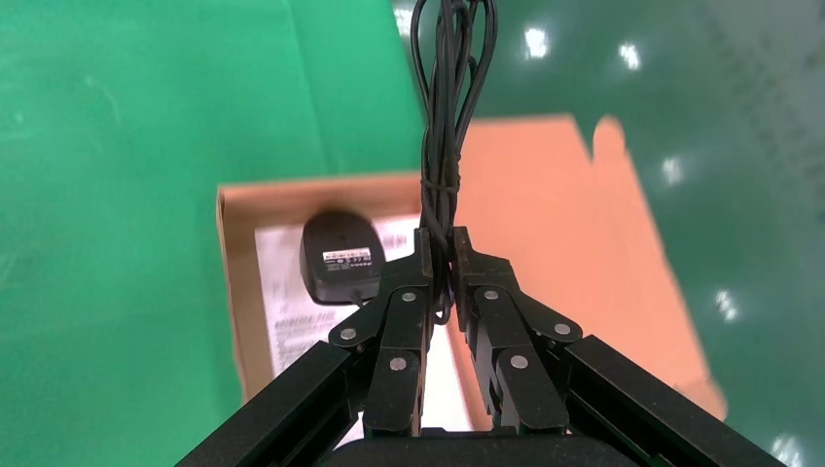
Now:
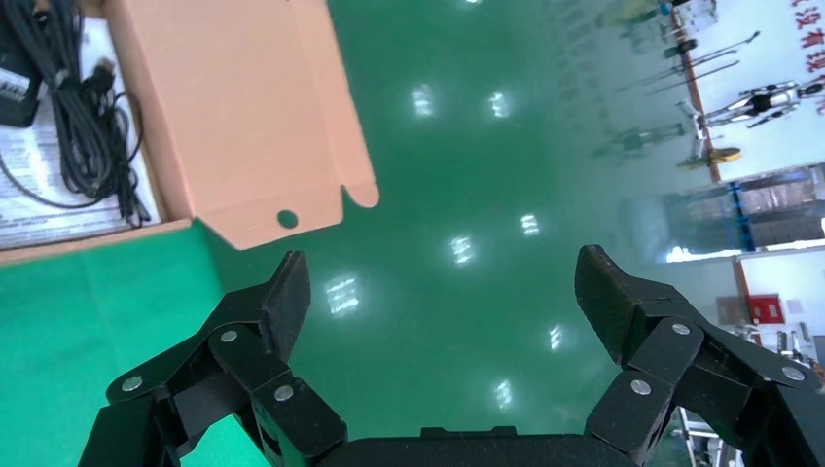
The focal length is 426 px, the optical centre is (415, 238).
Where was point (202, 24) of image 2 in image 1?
[507, 203]
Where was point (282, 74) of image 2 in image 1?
[587, 244]
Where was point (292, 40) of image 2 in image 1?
[590, 199]
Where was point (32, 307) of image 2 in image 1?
out of view
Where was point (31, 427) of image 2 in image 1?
out of view
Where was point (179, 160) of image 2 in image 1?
hidden
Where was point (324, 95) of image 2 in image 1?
[630, 261]
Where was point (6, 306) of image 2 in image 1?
out of view
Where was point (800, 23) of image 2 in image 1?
out of view
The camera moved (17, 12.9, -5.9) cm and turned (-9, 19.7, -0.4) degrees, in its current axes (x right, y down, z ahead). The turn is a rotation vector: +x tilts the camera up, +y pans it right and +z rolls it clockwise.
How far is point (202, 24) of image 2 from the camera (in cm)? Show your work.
Match in image 1: (507, 203)
Lens distortion: small
Corrected for the turn = (507, 203) rotated by (9, -19.7, 0.4) degrees = (359, 135)
Disparity in x = 359 - 202 = 157 px
Pixels from centre = 359 - 415 = -56 px
Depth = (focal length * move right - pixels from centre * move ahead) / disparity = (426 * 17 - (-56) * (-5.9)) / 157 = (7242 - 330.4) / 157 = 6911.6 / 157 = 44.0 cm
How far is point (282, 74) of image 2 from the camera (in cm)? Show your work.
Match in image 1: (587, 244)
Lens distortion: small
Corrected for the turn = (587, 244) rotated by (9, -19.7, 0.4) degrees = (433, 179)
Disparity in x = 433 - 282 = 151 px
Pixels from centre = 433 - 415 = 18 px
Depth = (focal length * move right - pixels from centre * move ahead) / disparity = (426 * 17 - 18 * (-5.9)) / 151 = (7242 - (-106.2)) / 151 = 7348.2 / 151 = 48.7 cm
